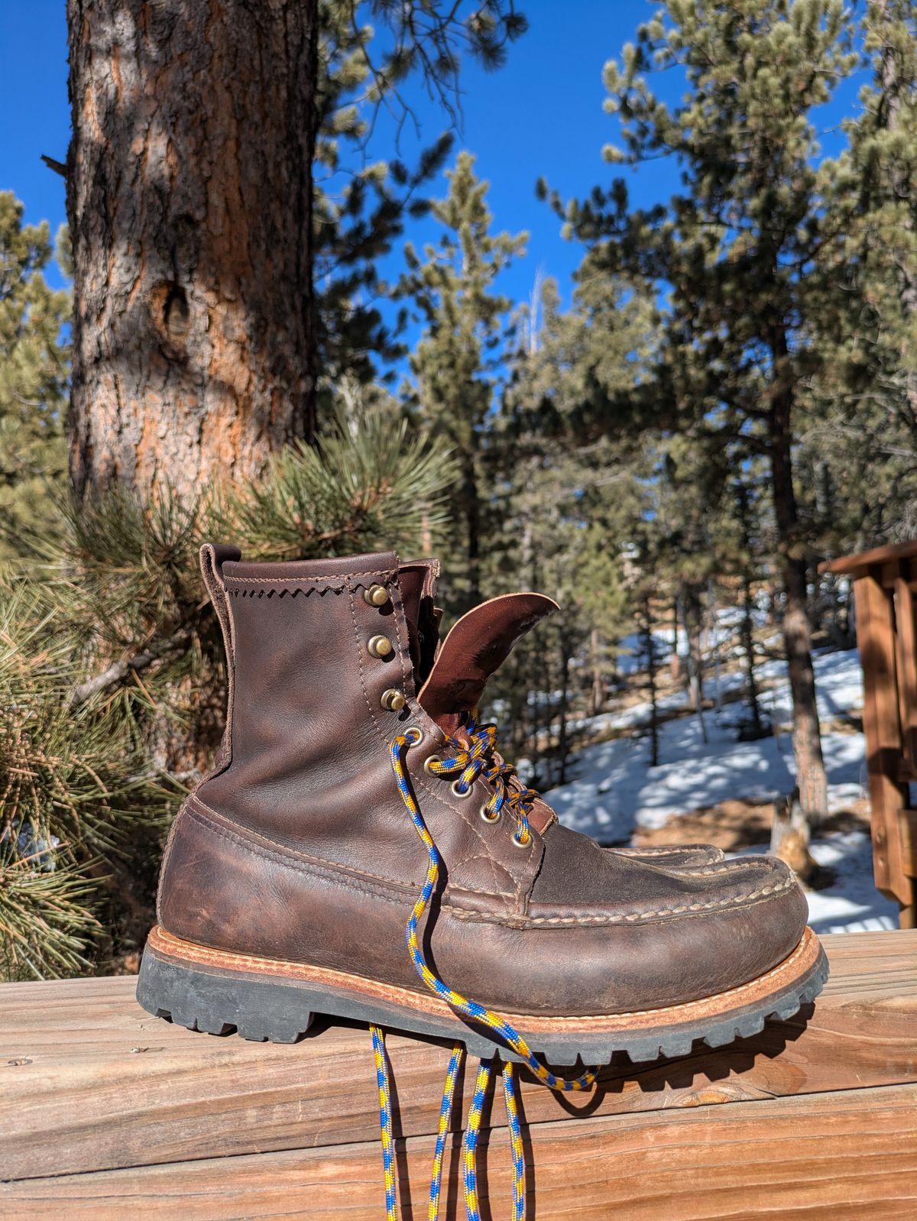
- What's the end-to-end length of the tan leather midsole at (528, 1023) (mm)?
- Around 289 millimeters
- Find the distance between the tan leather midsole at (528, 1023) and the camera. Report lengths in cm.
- Around 47.0 centimeters
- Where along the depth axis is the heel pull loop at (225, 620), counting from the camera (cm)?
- Around 54.5 centimeters
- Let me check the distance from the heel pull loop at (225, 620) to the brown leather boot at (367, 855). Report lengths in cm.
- Around 13.4 centimeters
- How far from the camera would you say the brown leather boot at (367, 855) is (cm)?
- Around 50.3 centimeters
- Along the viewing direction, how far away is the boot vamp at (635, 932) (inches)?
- Around 18.7 inches
